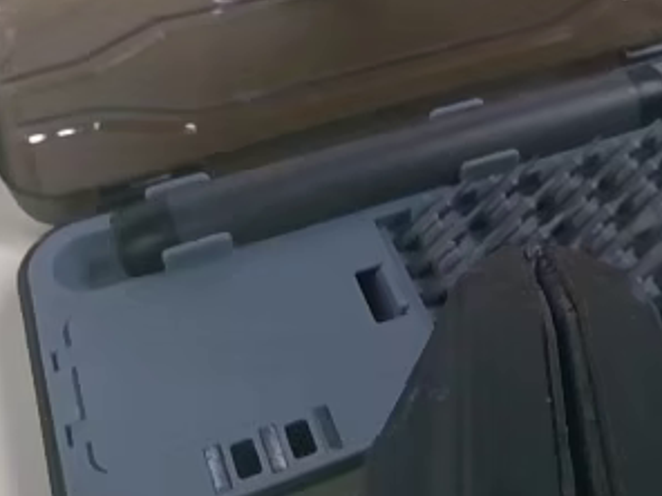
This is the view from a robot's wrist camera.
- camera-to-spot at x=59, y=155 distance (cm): 22
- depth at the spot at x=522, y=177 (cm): 21
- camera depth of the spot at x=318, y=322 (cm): 19
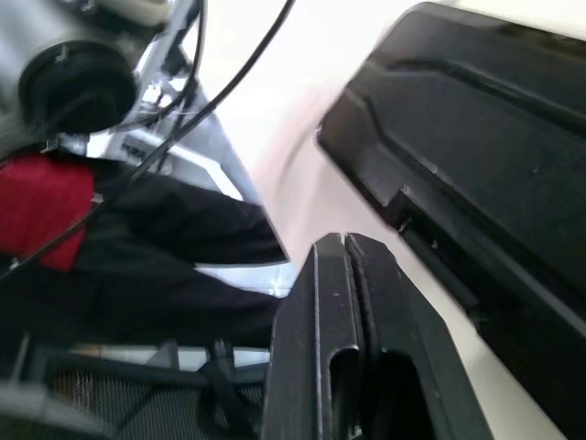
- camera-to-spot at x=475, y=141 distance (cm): 12
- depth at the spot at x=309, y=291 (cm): 7
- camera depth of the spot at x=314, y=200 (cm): 22
